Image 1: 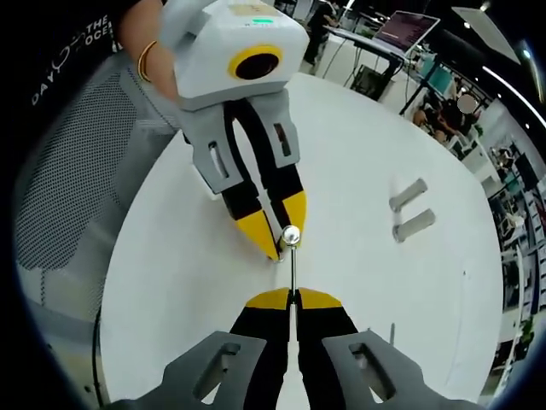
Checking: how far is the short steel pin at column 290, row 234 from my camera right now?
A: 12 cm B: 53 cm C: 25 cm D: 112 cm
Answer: A
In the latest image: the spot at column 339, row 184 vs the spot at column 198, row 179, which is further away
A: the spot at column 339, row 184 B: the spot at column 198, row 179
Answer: A
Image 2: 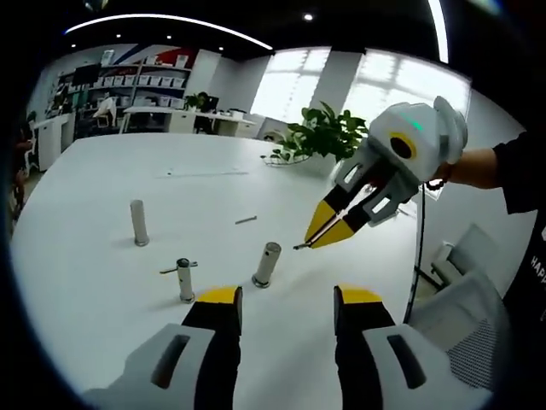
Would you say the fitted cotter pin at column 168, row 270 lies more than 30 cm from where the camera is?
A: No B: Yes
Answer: A
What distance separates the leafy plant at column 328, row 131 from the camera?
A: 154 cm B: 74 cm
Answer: B
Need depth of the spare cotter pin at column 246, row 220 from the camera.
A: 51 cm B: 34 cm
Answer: B
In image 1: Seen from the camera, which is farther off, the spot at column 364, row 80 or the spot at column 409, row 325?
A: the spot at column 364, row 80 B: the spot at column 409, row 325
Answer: A
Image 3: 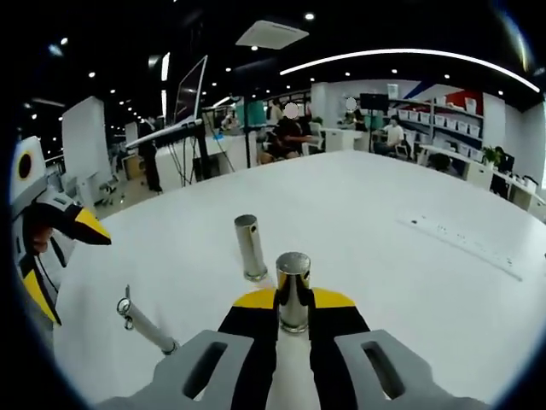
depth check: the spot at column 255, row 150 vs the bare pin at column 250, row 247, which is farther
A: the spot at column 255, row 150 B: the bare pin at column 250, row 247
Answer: A
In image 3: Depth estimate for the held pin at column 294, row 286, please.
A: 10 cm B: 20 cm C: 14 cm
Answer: A
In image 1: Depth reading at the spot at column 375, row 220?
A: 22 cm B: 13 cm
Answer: A
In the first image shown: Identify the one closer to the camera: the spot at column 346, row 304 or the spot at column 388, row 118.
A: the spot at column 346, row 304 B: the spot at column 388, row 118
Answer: A
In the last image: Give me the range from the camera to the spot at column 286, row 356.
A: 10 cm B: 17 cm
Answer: A
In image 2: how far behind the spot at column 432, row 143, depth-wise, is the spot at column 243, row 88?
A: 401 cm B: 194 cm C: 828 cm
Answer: A
